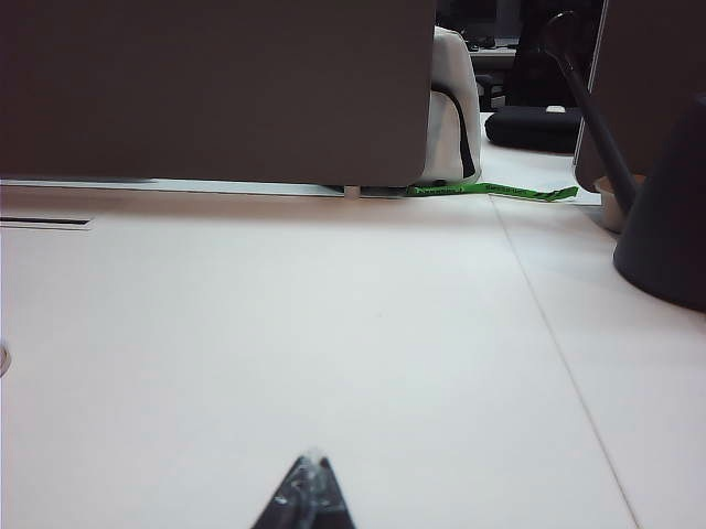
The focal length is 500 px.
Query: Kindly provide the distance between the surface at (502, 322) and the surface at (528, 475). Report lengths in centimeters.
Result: 16.2 cm or so.
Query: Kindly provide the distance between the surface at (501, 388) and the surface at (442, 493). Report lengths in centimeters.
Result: The distance is about 10.2 cm.
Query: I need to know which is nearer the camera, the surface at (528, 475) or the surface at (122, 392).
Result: The closer one is the surface at (528, 475).
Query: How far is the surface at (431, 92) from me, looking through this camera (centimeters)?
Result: It's roughly 70.2 cm from the lens.
